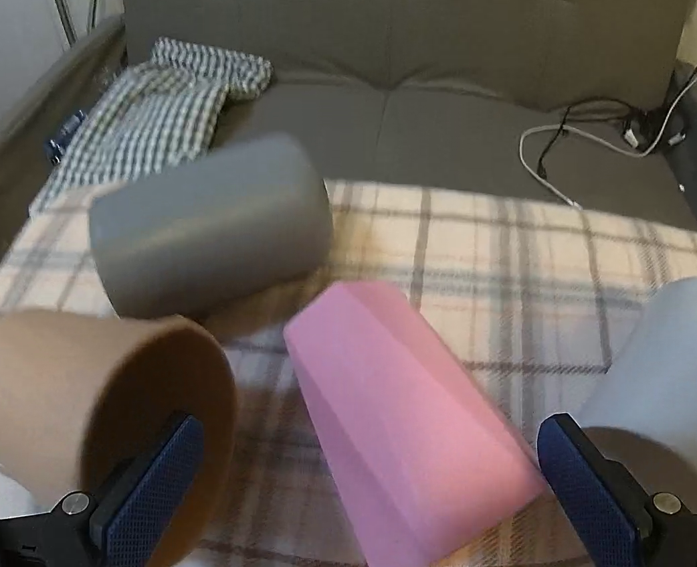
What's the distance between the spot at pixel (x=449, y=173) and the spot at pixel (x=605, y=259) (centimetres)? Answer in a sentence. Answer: The segment joining the spot at pixel (x=449, y=173) and the spot at pixel (x=605, y=259) has a length of 38.0 cm.
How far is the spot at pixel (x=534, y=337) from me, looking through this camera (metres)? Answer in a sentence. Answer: The distance from the camera to the spot at pixel (x=534, y=337) is 0.189 m.
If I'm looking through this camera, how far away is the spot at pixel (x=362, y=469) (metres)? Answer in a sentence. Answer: The range from the camera to the spot at pixel (x=362, y=469) is 0.110 m.
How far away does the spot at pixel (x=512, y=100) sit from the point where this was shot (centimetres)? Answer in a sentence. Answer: The distance between the lens and the spot at pixel (x=512, y=100) is 69.3 cm.
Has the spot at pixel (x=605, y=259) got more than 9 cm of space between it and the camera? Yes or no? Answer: Yes.
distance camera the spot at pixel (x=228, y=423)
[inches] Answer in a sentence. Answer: The depth of the spot at pixel (x=228, y=423) is 6.2 in.
